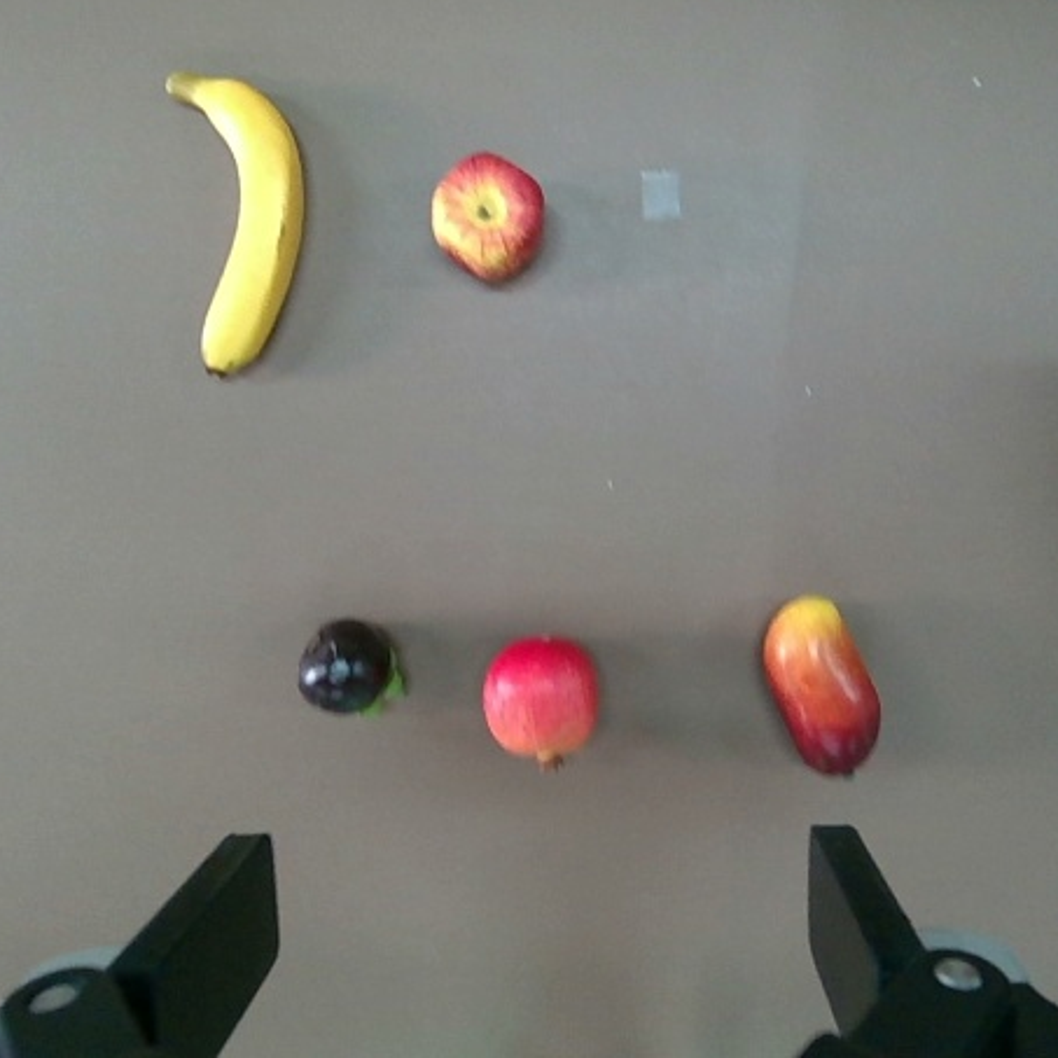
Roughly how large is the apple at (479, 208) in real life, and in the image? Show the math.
Real size: about 6.8 cm
Edges: (442, 182), (537, 250)
Size in pixels = sqrt((537 - 442)^2 + (250 - 182)^2) = 117 px
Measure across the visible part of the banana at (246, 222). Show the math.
Real size: about 16.8 cm
Edges: (227, 78), (263, 349)
Size in pixels = sqrt((263 - 227)^2 + (349 - 78)^2) = 273 px
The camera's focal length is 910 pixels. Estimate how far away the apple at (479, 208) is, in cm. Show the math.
Distance from the camera = focal length * real size / size in pixels = 910 * 6.8 / 117 = 52.9 cm
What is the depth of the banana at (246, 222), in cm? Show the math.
Distance from the camera = focal length * real size / size in pixels = 910 * 16.8 / 273 = 56.0 cm
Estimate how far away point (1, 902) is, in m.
0.66
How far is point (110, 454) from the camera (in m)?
0.61
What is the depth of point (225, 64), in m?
0.58
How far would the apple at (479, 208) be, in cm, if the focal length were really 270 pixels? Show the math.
Distance from the camera = focal length * real size / size in pixels = 270 * 6.8 / 117 = 15.7 cm
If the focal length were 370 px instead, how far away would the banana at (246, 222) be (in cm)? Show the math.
Distance from the camera = focal length * real size / size in pixels = 370 * 16.8 / 273 = 22.8 cm
